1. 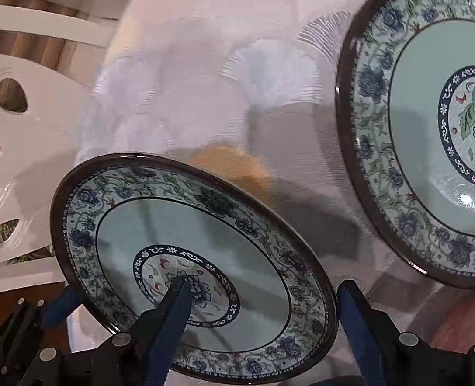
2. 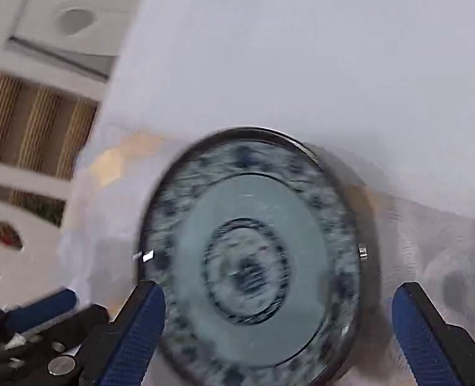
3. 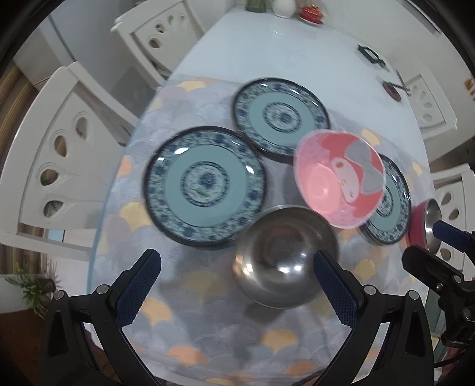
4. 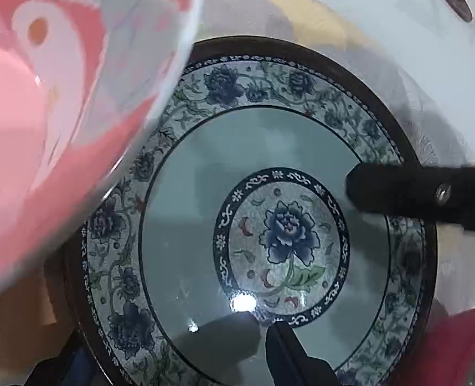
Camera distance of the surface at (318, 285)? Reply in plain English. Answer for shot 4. It's roughly 13.8 centimetres from the lens.
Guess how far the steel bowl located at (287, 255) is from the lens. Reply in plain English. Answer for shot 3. 21.1 centimetres.
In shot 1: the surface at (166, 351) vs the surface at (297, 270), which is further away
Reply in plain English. The surface at (297, 270) sits farther back.
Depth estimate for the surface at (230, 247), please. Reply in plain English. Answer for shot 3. Around 24.9 centimetres.
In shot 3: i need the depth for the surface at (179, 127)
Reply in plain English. The camera is 28.4 centimetres from the surface at (179, 127).
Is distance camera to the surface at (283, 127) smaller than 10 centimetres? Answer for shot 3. no
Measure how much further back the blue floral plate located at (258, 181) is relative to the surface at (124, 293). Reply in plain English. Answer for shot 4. About 2.8 centimetres further away.
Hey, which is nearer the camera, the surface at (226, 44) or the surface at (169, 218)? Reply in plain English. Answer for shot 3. The surface at (169, 218), I think.
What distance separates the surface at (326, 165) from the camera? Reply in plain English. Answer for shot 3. About 28.2 centimetres.
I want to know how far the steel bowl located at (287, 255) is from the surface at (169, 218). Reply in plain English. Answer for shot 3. approx 16.8 centimetres
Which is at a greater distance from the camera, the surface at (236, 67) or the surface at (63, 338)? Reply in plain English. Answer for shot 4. The farther one is the surface at (236, 67).
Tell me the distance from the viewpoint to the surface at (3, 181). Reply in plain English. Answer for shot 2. I'd say 43.5 centimetres.
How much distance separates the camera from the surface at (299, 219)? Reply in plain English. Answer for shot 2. Roughly 21.1 centimetres from the viewpoint.
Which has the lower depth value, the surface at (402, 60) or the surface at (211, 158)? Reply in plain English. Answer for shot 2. Going with the surface at (402, 60).
